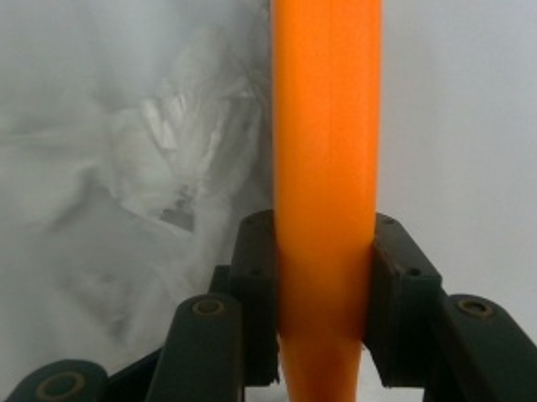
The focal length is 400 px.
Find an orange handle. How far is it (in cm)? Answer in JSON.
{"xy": [326, 30], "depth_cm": 7.9}
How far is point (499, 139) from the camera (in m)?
0.168
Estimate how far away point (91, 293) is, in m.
0.145
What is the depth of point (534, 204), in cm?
17.3
